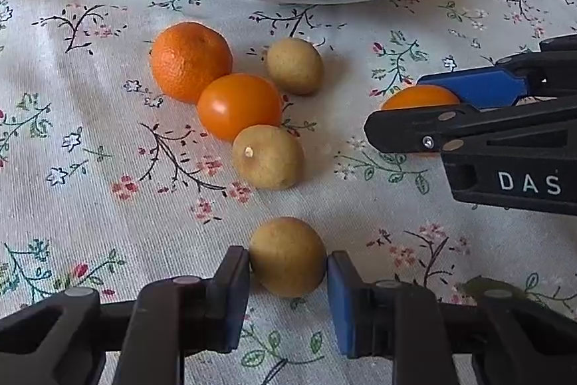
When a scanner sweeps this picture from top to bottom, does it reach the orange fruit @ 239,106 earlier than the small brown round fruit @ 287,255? Yes
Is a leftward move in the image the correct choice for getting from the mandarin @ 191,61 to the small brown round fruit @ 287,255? No
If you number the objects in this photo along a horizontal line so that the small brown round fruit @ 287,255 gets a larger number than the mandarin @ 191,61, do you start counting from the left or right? Left
